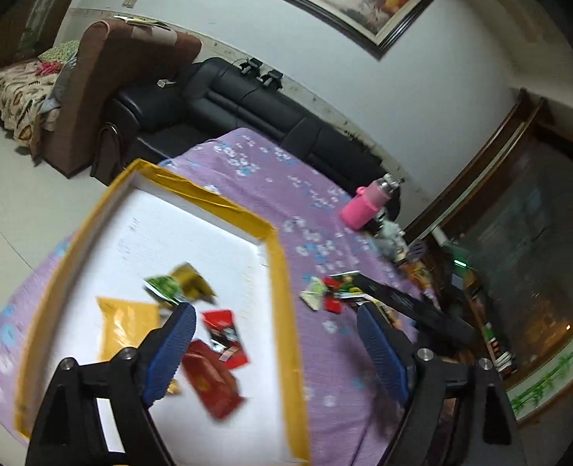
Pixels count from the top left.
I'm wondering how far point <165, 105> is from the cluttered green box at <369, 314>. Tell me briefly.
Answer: This photo doesn't show any cluttered green box.
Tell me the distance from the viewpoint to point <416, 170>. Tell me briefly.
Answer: Estimated at 173.7cm.
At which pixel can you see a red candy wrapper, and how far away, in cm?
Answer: <224, 336>, 20.3cm
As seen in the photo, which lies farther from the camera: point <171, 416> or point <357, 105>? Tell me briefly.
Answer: Point <357, 105> lies farther out.
